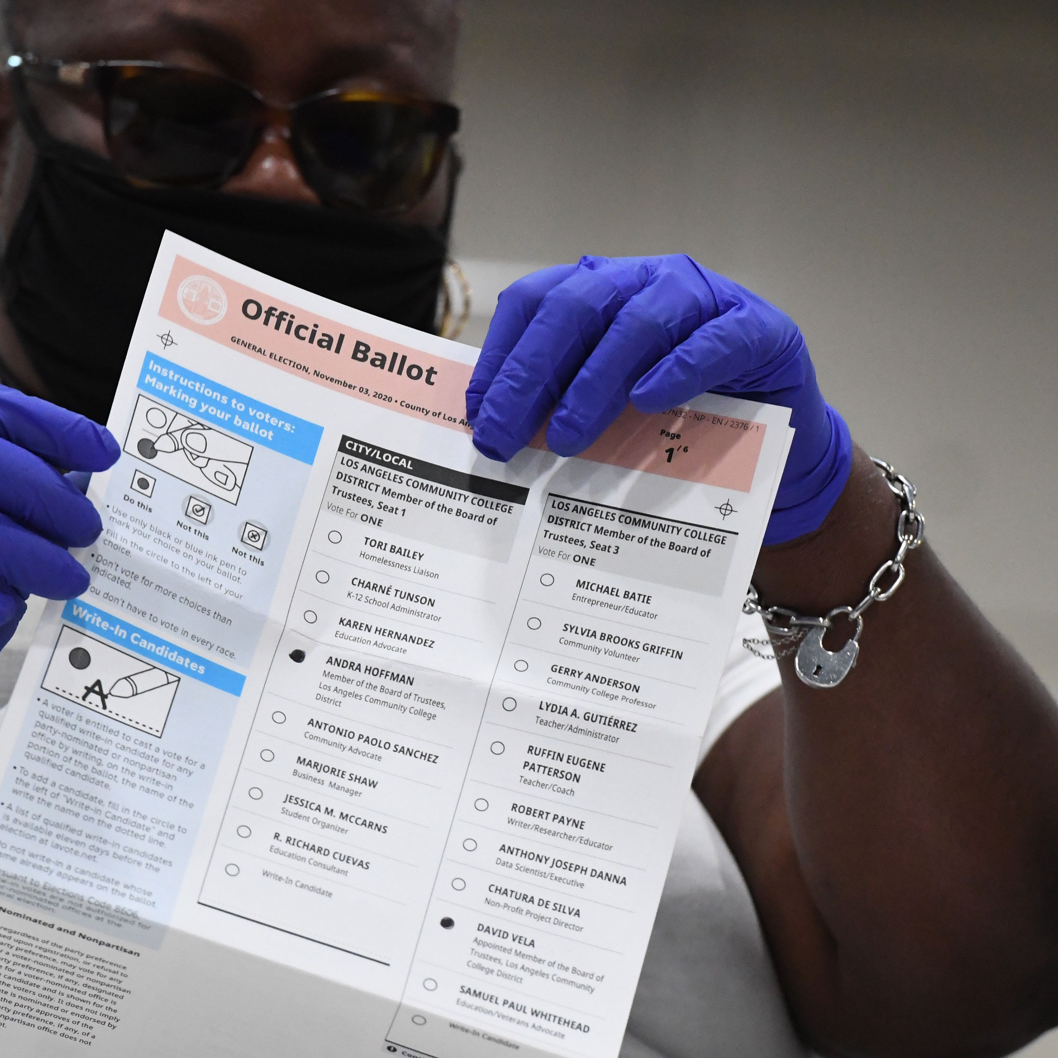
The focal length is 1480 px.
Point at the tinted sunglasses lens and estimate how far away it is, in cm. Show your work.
Pixel: (370, 150)
Endpoints: (292, 145), (444, 154)
Apparent span = sqrt((444 - 292)^2 + (154 - 145)^2) = 152 px
True span ≈ 5.5 cm
Distance from the camera = focal length * true span / apparent span = 1480 * 5.5 / 152 = 53.6 cm
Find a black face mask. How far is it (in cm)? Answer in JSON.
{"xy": [120, 244], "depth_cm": 52.0}
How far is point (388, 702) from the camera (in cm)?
34.1
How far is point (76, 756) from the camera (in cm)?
33.6
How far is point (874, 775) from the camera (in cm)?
43.2
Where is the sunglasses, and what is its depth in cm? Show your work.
Pixel: (238, 117)
Endpoints: (16, 90), (443, 159)
Apparent span = sqrt((443 - 16)^2 + (159 - 90)^2) = 433 px
True span ≈ 15.4 cm
Distance from the camera = focal length * true span / apparent span = 1480 * 15.4 / 433 = 52.6 cm
